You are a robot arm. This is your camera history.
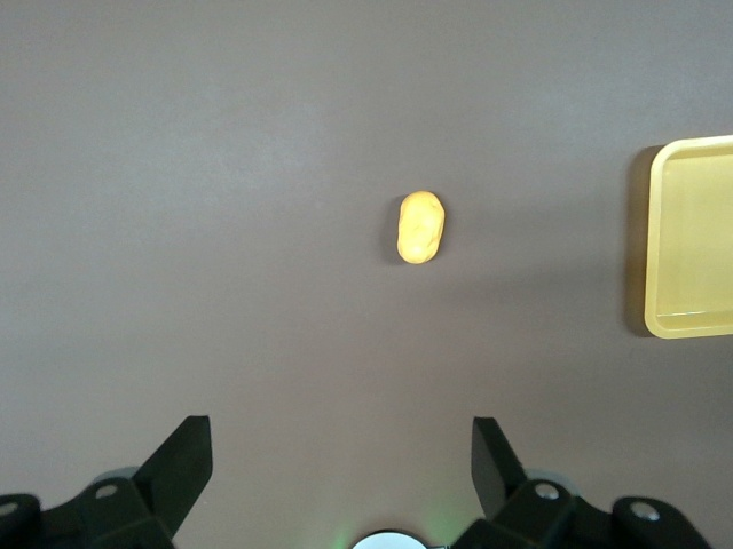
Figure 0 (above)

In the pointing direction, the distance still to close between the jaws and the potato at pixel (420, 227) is 395 mm.
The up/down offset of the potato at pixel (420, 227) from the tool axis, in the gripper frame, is 93 mm up.
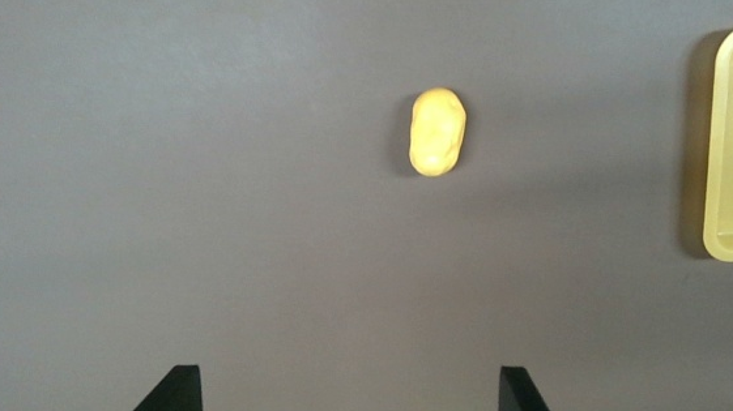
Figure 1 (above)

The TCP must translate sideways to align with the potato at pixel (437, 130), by 65 mm right.
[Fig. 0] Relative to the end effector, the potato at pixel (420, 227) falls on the right.
